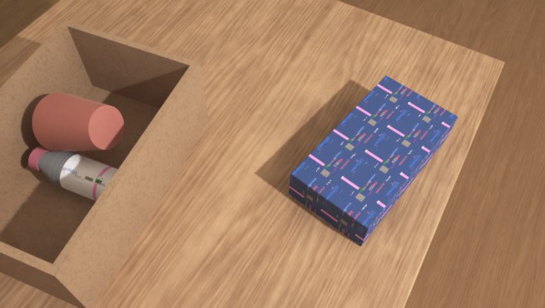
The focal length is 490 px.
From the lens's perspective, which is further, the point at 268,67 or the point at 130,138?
the point at 268,67

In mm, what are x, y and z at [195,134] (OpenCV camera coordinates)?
(-107, -27, 685)

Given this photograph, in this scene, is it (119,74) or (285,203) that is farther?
(119,74)

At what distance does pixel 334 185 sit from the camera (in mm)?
601

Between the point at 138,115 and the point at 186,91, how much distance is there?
5.62 inches

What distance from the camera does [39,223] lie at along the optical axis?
620mm

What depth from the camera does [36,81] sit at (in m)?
0.631

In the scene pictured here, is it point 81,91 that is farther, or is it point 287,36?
point 287,36

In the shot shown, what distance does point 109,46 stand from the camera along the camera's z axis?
65.1cm

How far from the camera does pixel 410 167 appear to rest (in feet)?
2.027

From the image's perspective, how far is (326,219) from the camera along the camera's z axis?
0.627 meters

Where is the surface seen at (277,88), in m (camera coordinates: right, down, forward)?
(0.008, -0.100, 0.756)

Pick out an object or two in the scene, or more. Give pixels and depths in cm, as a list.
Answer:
- box (371,158): 62.4 cm
- cup (76,124): 57.6 cm
- bottle (72,171): 61.0 cm

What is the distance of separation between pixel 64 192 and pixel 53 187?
17 millimetres

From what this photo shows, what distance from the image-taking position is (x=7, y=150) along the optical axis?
0.622 meters

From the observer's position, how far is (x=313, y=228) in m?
0.626

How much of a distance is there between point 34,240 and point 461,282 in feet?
3.964

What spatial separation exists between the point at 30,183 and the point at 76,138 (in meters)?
0.127
